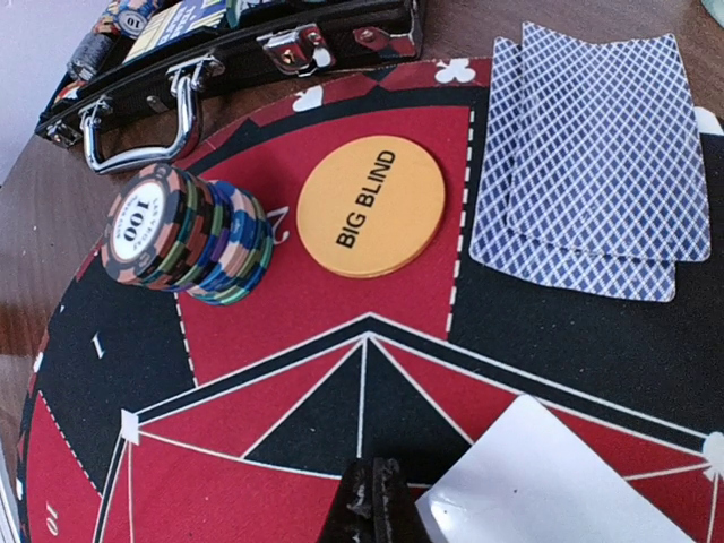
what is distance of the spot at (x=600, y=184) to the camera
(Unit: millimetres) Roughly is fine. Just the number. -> 92
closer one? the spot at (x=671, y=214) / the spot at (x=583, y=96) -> spot at (x=671, y=214)
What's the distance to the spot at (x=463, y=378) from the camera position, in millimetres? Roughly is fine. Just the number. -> 96
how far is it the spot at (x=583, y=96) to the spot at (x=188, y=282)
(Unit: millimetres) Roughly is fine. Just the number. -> 138
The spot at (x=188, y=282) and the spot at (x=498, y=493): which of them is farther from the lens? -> spot at (x=188, y=282)
